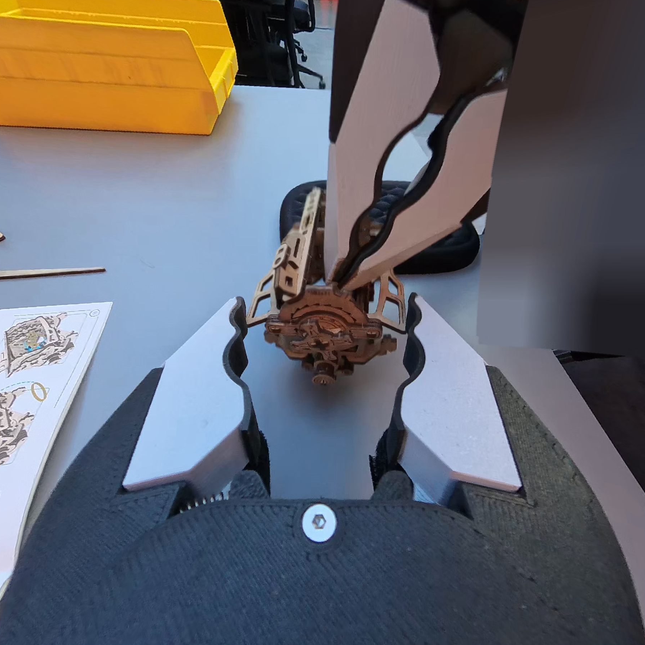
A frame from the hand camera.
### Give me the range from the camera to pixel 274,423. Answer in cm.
16.8 cm

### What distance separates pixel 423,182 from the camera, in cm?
11.2 cm

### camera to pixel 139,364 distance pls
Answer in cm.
18.6 cm

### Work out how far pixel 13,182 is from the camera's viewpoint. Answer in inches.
11.7 in

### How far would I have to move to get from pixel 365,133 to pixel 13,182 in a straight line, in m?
0.387 m

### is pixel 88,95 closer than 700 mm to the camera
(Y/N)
Y

